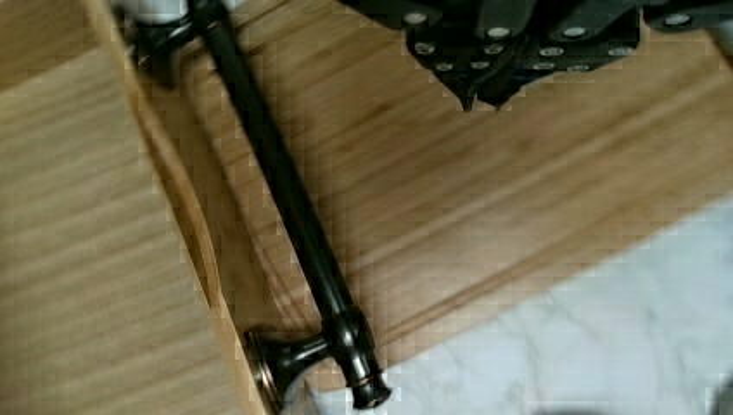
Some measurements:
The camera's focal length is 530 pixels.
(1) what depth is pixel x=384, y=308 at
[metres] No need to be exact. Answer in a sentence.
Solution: The distance from the camera to pixel x=384, y=308 is 0.38 metres.
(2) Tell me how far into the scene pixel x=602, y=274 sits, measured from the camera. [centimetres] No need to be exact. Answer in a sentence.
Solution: Measured from the camera, pixel x=602, y=274 is 38 centimetres away.
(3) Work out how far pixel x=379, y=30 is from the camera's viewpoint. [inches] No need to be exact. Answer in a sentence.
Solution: Pixel x=379, y=30 sits 16 inches from the camera.
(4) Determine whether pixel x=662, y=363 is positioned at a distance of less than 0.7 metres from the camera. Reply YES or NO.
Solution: YES.
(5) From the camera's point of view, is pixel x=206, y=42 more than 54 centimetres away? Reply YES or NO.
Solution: NO.
